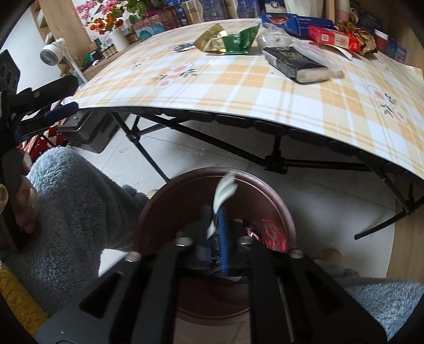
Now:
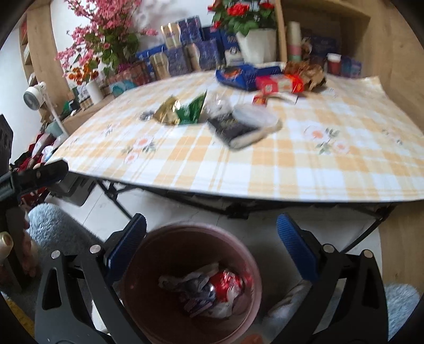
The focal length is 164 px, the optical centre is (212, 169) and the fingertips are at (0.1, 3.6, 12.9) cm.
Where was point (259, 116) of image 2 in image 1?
[323, 57]
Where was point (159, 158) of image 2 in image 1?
[202, 82]
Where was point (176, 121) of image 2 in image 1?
[222, 50]
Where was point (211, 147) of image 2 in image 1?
[270, 76]
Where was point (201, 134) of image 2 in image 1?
[254, 64]
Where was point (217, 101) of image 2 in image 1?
[274, 33]
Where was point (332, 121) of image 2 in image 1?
[388, 89]
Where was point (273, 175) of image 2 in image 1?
[347, 120]
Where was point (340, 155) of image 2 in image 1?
[401, 123]
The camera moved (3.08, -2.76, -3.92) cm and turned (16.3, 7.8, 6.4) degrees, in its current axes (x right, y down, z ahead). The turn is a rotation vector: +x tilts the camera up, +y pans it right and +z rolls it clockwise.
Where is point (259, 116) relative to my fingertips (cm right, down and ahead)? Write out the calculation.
Match in image 1: (323, 57)
Lens distortion: too large to triangulate
Estimated depth ≈ 20.6 cm
Right of the camera ≈ 6.4 cm
Down from the camera ≈ -7.2 cm
Offset = (right, down, depth) - fingertips = (6.4, -7.2, 20.6) - (0.1, 3.6, 12.9) = (6.3, -10.8, 7.7) cm
Would closing now pinch that exact spot? no
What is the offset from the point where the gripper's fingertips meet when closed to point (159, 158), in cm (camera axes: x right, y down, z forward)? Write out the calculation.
Match in image 1: (202, 82)
Lens distortion: too large to triangulate
Estimated depth ≈ 21.0 cm
Right of the camera ≈ -7.1 cm
Down from the camera ≈ -1.5 cm
Offset = (right, down, depth) - fingertips = (-7.1, -1.5, 21.0) - (0.1, 3.6, 12.9) = (-7.2, -5.1, 8.1) cm
Would closing now pinch that exact spot? no
